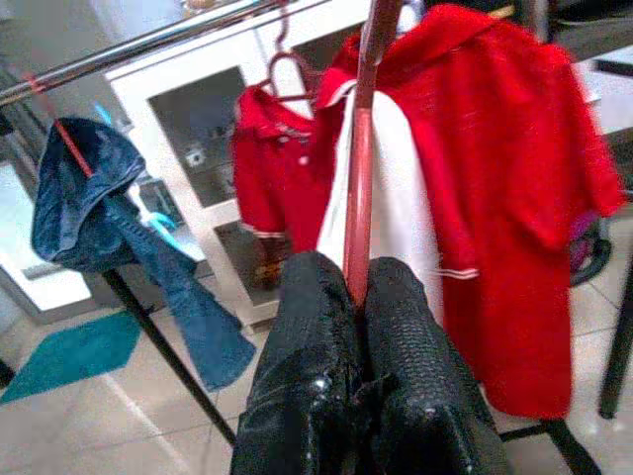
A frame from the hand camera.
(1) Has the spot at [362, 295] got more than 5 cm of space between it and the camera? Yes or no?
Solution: Yes
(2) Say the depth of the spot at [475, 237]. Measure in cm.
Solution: Approximately 53.0 cm
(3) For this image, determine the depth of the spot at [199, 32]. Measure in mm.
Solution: Approximately 485 mm
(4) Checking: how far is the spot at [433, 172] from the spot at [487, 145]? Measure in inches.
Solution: Approximately 3.9 in
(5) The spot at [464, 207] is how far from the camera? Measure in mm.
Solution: Approximately 520 mm
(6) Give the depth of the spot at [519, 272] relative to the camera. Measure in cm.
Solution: Approximately 54.0 cm
